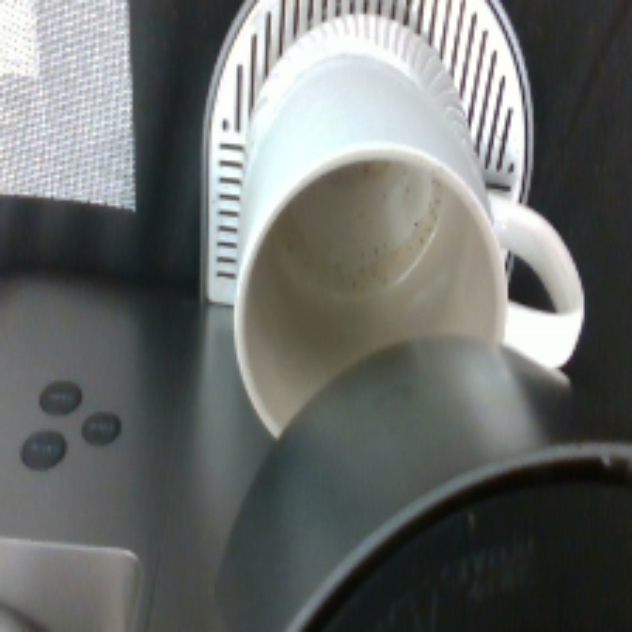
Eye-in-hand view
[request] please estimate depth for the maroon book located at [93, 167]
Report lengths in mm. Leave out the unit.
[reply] No maroon book in view.
[request] The empty mug located at [368, 241] — depth (mm)? Leave out the unit.
[reply] 323
